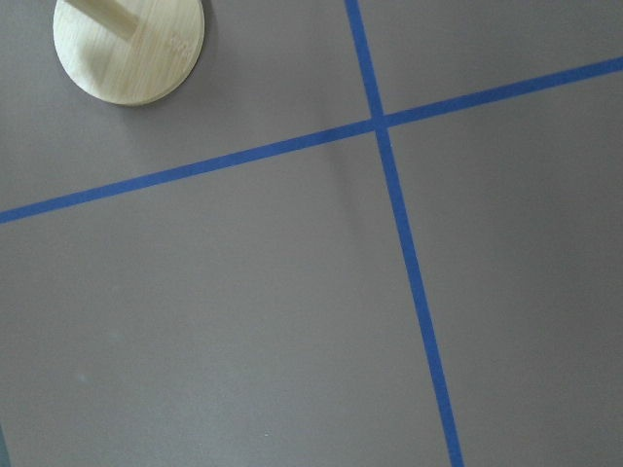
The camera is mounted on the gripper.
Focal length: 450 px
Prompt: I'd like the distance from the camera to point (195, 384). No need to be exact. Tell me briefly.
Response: I'd say 399 millimetres.

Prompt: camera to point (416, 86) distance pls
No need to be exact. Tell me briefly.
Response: It's roughly 358 millimetres from the lens.

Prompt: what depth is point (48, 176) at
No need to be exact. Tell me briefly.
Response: I'd say 402 millimetres.

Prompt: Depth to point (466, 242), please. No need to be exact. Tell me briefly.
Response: It's about 361 millimetres away.

